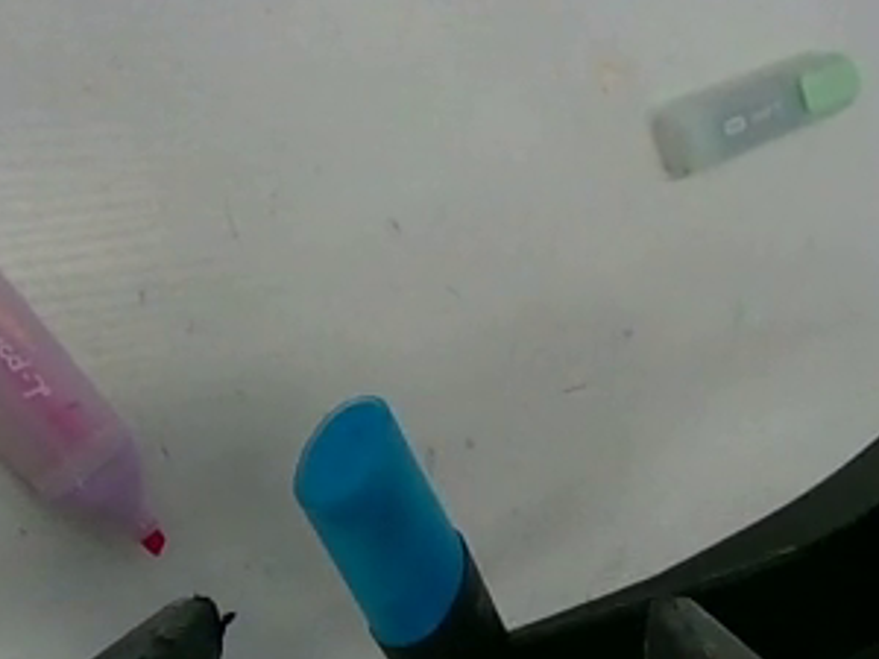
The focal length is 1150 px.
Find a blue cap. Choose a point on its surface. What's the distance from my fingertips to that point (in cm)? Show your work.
Where the fingertips would meet: at (447, 610), depth ≈ 14.8 cm
Blue cap: at (370, 508), depth ≈ 17.5 cm
Ahead = object depth − fingertip depth = 17.5 − 14.8 = 2.7 cm
Right of the fingertips ≈ -1.3 cm
Down from the fingertips ≈ -1.1 cm
Total distance = √(ahead² + right² + down²) = √(2.7² + (-1.3)² + (-1.1)²) = 3.2 cm
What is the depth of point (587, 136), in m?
0.376
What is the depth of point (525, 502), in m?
0.350
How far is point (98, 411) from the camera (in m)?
0.250
